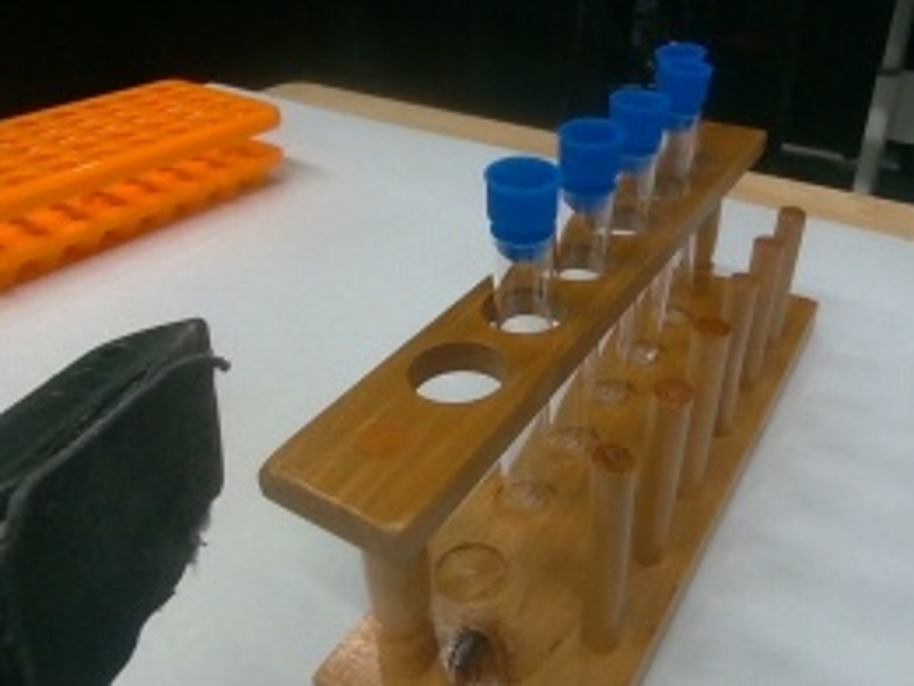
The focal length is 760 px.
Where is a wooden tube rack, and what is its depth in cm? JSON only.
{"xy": [383, 474], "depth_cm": 14.3}
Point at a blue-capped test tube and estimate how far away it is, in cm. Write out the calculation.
Pixel: (520, 176)
Edges: (495, 245), (551, 245)
Size in the image = 551 − 495 = 56 px
Real size ≈ 1.3 cm
Distance = focal length × real size ÷ size in the image = 760 × 1.3 ÷ 56 = 17.6 cm
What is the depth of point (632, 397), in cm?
27.4
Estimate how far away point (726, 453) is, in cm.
24.7
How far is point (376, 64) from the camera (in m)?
1.75
